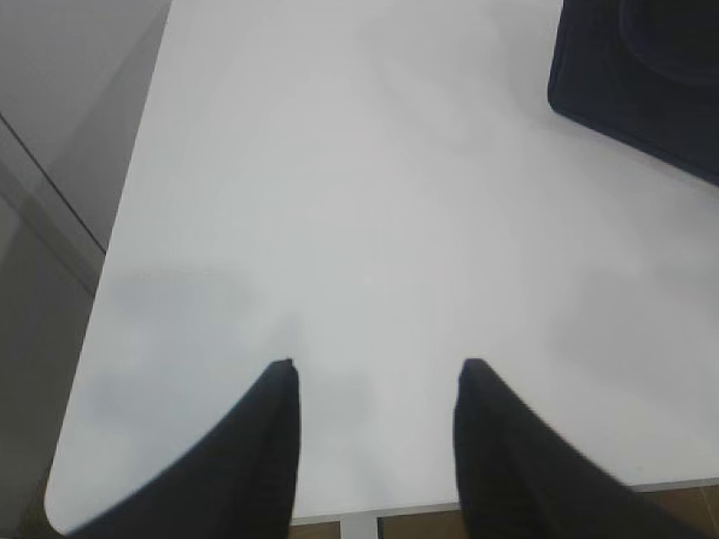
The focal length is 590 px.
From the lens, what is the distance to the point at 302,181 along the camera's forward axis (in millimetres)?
457

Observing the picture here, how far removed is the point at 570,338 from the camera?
1.169ft

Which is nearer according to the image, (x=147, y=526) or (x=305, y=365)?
(x=147, y=526)

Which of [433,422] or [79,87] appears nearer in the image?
[433,422]

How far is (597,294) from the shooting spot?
0.37 m

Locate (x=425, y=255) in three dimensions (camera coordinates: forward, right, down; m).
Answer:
(0.403, 0.045, -0.010)

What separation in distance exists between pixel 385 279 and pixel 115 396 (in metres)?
0.18

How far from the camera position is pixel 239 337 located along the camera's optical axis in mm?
382

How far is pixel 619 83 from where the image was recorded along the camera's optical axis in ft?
1.34

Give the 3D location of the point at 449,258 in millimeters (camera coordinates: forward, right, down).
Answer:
(399, 61, -7)

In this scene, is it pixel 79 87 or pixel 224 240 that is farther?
pixel 79 87

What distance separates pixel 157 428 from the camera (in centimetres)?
35.2

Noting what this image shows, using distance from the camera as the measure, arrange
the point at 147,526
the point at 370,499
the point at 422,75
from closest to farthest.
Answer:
the point at 147,526
the point at 370,499
the point at 422,75

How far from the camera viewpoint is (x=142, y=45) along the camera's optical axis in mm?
686

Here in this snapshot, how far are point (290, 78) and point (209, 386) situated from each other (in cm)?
29.9

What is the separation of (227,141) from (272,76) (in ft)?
0.29

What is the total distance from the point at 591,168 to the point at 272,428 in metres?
0.40

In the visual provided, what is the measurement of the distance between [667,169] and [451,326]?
20.3 centimetres

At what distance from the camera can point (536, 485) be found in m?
0.07

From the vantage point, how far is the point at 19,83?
668 mm

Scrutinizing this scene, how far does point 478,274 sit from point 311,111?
215mm

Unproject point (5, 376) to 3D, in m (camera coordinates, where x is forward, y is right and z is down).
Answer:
(0.732, -0.427, 0.129)

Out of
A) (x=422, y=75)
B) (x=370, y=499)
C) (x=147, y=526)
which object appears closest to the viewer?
(x=147, y=526)
